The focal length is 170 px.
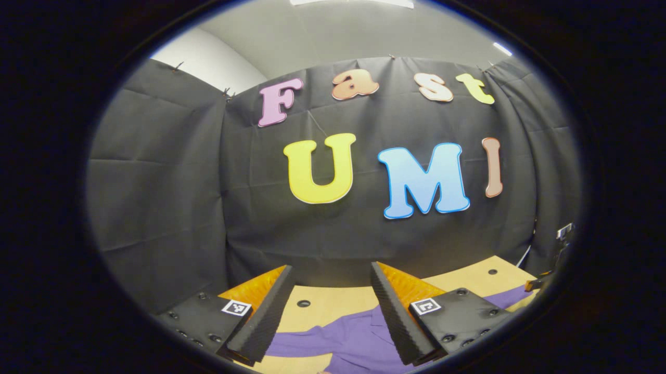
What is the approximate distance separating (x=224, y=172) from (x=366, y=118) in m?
0.99

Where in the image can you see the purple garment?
(354,340)

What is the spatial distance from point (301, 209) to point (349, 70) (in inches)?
39.68

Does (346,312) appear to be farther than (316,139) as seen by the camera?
No

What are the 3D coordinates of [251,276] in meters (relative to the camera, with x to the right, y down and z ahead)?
(-0.559, 0.668, 0.893)

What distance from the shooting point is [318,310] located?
1.779 ft

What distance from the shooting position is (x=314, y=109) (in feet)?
2.78

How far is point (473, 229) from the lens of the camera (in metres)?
0.61

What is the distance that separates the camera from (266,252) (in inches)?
33.39

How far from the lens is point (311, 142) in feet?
2.70

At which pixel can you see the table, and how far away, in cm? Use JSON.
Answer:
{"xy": [333, 304], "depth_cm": 58.7}

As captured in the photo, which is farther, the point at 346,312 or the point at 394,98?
the point at 394,98

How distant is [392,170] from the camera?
2.217ft

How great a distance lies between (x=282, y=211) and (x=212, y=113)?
1033mm

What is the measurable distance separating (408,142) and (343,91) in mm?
508

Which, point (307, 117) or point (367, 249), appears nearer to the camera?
point (367, 249)

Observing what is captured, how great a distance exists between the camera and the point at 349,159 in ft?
2.48

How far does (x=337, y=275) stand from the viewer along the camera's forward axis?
2.387ft

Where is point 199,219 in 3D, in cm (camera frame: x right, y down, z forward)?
(-82.0, 20.5, 76.0)
